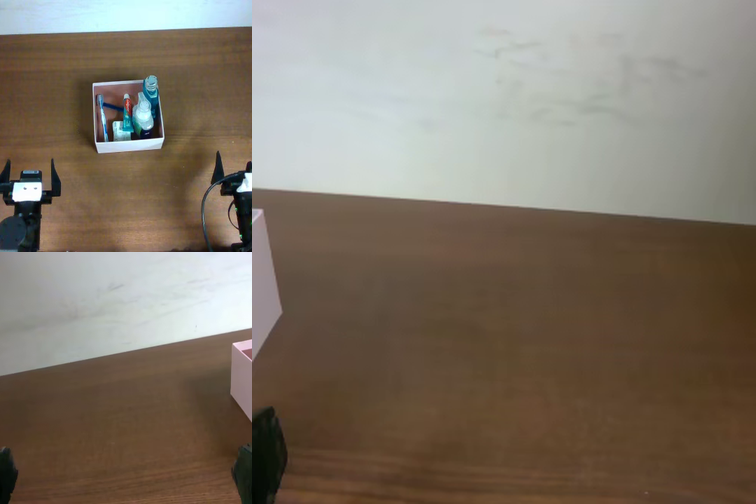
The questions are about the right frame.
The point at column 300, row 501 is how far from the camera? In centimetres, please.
roughly 25.6 cm
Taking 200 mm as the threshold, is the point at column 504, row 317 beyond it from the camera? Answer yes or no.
yes
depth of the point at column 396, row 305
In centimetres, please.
roughly 41.8 cm
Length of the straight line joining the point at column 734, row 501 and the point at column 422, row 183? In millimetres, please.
roughly 479 mm
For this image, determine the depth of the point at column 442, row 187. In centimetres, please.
roughly 62.1 cm
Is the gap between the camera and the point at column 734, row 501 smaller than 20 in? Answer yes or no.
yes
